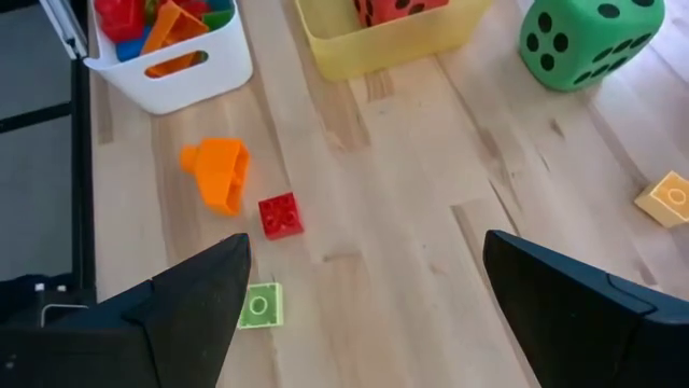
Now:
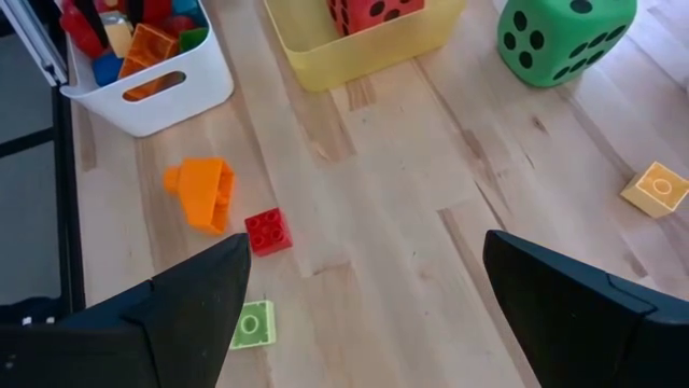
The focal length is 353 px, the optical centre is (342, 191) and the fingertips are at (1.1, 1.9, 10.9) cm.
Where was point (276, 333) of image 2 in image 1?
[283, 316]
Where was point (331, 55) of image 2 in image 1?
[353, 45]
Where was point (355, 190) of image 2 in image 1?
[369, 180]
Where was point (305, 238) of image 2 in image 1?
[317, 225]
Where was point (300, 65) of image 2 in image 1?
[322, 52]
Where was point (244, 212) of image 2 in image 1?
[259, 195]
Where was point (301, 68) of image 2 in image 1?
[322, 55]
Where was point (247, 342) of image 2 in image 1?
[254, 322]
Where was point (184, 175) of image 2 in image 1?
[201, 154]
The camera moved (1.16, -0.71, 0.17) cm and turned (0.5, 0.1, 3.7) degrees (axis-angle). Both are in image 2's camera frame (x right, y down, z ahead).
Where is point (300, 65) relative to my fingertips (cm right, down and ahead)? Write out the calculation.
Match in image 1: (322, 52)
Lens distortion: small
With the camera's turn undone = (322, 52) rotated by (-0.5, -0.1, -3.7) degrees = (313, 57)
Parallax in x = 313 - 300 = 13 px
Pixels from centre = 313 - 342 = -29 px
Depth = (focal length * move right - pixels from centre * move ahead) / parallax = (353 * 1.16 - (-29) * 0.17) / 13 = (409.48 - (-4.93)) / 13 = 414.41 / 13 = 31.9 cm
Right of the camera ≈ -3.8 cm
Down from the camera ≈ -11.5 cm
From the fingertips = (right, down, depth) - fingertips = (-3.8, -11.5, 31.9) - (1.1, 1.9, 10.9) = (-4.9, -13.4, 21.0) cm
Would the fingertips close on that exact spot? no
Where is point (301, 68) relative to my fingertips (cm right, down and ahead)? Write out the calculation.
Match in image 1: (322, 55)
Lens distortion: small, but the parallax is too slight for a reliable depth
Depth by eye ≈ 32.3 cm
Right of the camera = (x - centre x) * depth / focal length = (301 - 342) * 32.3 / 353 = -3.8 cm
Down from the camera = (y - centre y) * depth / focal length = (68 - 191) * 32.3 / 353 = -11.3 cm
From the fingertips = (right, down, depth) - fingertips = (-3.8, -11.3, 32.3) - (1.1, 1.9, 10.9) = (-4.9, -13.2, 21.4) cm
Would the fingertips close on that exact spot? no
